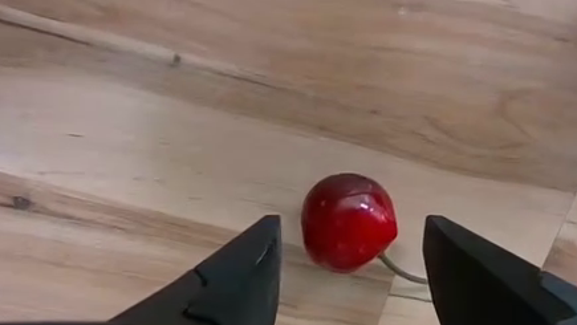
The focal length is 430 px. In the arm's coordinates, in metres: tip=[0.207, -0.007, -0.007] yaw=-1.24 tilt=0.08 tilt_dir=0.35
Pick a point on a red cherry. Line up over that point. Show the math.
Red cherry: pixel (349, 226)
Spot straight below the gripper: (360, 237)
Offset right in the image ≈ -0.003 m
Offset up in the image ≈ 0.004 m
Image right, in the arm's axes = (cos(yaw), sin(yaw)) = (cos(-1.24), sin(-1.24)) = (0.325, -0.946)
Image up, in the arm's axes = (-sin(yaw), cos(yaw)) = (0.946, 0.325)
Move = offset right × image right + offset up × image up = -0.003 × (0.325, -0.946) + 0.004 × (0.946, 0.325) = (0.003, 0.004) m
Target = tip + move = (0.207, -0.007) + (0.003, 0.004) = (0.210, -0.003) m
Length of the move = √(0.003² + 0.004²) = 0.005 m
Lined up already (within 0.02 m)? 0.005 < 0.02, so yes
